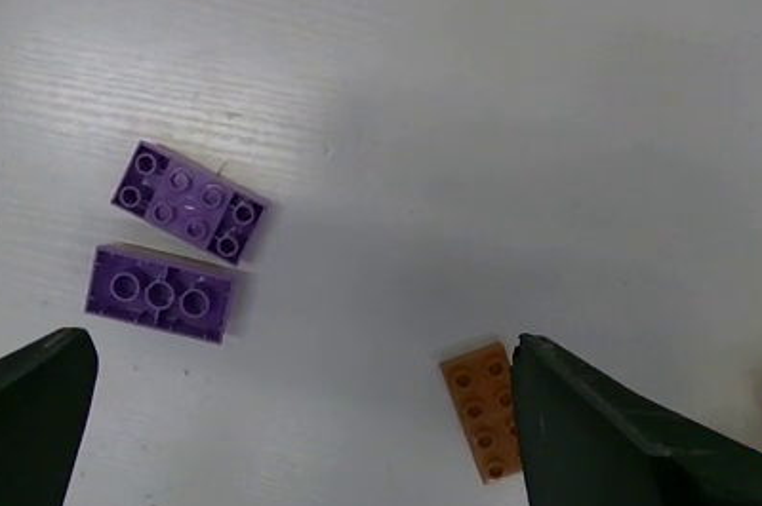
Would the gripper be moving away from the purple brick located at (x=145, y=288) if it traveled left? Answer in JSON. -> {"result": false}
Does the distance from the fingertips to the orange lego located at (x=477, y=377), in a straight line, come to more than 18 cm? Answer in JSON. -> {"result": true}
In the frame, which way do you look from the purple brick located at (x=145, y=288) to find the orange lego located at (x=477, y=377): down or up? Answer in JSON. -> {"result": "down"}
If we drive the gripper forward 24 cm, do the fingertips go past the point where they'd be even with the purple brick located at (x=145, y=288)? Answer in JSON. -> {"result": true}
